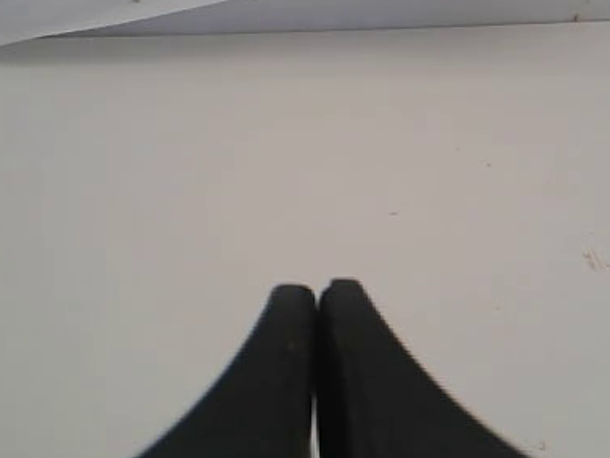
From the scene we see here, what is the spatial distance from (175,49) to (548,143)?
0.275 meters

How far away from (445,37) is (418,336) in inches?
13.43

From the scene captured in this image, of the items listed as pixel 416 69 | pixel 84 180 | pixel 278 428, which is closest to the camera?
pixel 278 428

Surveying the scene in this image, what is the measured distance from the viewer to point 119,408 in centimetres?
30.8

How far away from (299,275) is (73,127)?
195 mm

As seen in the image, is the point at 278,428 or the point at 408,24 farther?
the point at 408,24

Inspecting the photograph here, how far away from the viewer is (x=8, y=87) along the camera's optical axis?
52.6 centimetres

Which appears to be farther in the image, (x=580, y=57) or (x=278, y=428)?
(x=580, y=57)

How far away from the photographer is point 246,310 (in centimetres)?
35.3

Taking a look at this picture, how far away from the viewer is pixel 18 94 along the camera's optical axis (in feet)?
1.704

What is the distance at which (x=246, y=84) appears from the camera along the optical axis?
53.3 centimetres

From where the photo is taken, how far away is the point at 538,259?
1.292 ft

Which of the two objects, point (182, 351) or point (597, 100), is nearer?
point (182, 351)

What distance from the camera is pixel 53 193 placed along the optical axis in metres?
0.425

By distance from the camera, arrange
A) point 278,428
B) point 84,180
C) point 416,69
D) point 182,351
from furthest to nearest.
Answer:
point 416,69 → point 84,180 → point 182,351 → point 278,428

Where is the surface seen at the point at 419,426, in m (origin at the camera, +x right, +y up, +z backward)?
(0.011, -0.020, -0.081)

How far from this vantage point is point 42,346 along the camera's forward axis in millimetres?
334

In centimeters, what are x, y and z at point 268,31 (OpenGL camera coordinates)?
(-2.9, 15.6, -61.2)

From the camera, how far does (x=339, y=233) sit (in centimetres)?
40.4

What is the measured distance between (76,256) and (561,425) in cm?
22.8

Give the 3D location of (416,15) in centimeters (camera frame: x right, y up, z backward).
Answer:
(9.0, 17.1, -62.2)

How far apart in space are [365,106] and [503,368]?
23.2 centimetres

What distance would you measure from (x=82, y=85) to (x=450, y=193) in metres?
0.259
